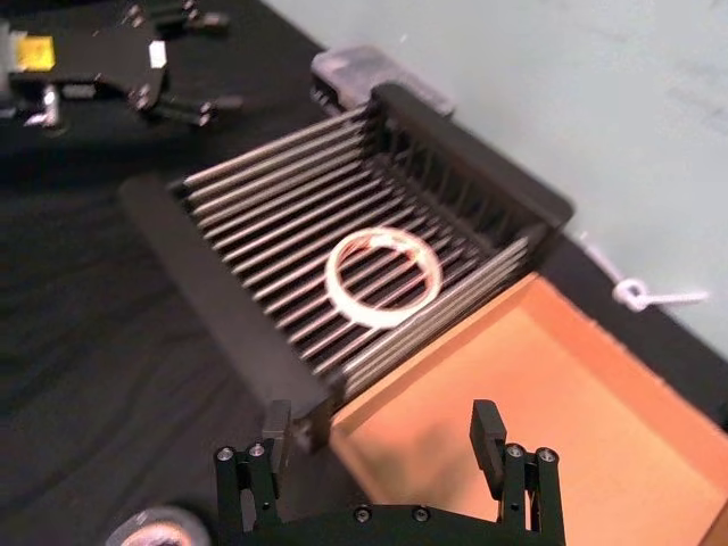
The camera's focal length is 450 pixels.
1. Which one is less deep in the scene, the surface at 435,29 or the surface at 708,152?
The surface at 708,152.
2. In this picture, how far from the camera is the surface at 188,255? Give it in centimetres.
28.0 centimeters.
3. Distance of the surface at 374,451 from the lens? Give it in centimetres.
30.1 centimeters.
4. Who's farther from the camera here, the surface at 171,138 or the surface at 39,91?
The surface at 171,138.
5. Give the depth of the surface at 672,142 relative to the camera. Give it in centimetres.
33.0 centimeters.
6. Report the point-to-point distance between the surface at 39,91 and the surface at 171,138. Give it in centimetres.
18.1 centimeters.
